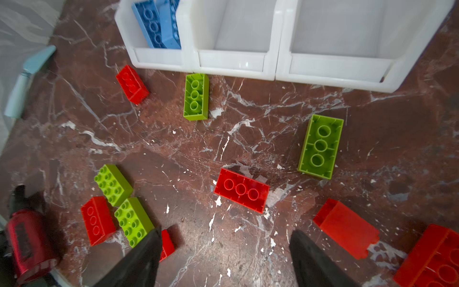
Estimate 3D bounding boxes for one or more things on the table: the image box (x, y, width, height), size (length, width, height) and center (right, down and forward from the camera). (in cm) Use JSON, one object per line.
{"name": "red toy brick", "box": [313, 199, 66, 60], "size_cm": [4.6, 3.1, 3.2], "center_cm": [11.6, 7.9, 17.2]}
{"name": "green toy brick", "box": [298, 115, 46, 65], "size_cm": [6.5, 3.5, 2.2], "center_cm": [10.6, 0.4, 19.5]}

